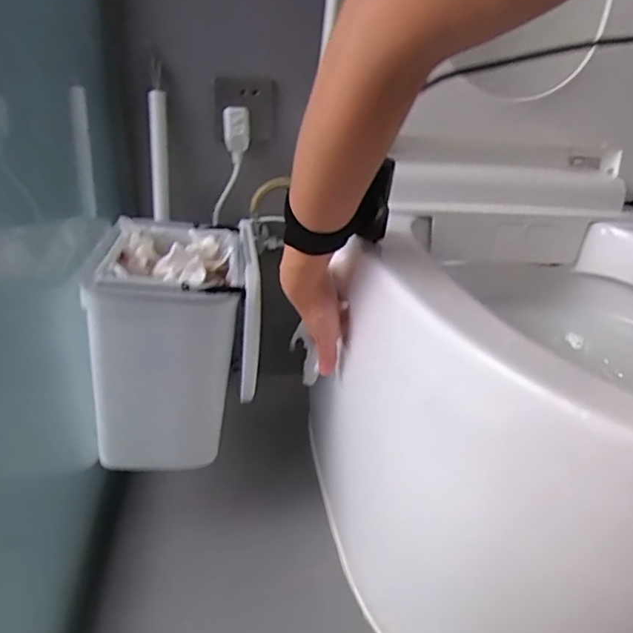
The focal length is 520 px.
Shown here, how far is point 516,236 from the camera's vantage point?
0.583 m

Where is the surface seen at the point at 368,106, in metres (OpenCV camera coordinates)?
(0.029, -0.118, 0.292)

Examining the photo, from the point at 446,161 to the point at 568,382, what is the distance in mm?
404

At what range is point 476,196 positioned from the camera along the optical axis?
0.582 m

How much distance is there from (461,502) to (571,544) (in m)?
0.106

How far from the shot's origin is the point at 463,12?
0.236 metres

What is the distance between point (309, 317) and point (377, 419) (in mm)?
159

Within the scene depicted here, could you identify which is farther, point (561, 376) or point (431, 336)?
point (431, 336)

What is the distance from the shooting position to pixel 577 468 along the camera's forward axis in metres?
0.509

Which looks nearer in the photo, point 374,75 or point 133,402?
point 374,75

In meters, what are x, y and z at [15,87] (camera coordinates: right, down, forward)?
(-0.372, -0.284, 0.646)

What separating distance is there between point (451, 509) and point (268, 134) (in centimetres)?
56.5

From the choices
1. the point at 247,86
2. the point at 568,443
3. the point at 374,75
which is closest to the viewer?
the point at 374,75

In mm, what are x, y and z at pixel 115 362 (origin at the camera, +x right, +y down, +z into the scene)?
(-197, 45, 511)

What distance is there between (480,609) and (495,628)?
0.064ft

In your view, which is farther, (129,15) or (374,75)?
(129,15)

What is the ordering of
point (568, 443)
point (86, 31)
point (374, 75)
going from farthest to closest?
point (86, 31) > point (568, 443) > point (374, 75)

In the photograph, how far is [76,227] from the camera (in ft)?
2.108

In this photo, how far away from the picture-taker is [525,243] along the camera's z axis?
0.591m

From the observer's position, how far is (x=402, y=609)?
0.529 m

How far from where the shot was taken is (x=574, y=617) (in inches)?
18.68

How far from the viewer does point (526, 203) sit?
589 millimetres

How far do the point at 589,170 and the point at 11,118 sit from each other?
0.773 metres
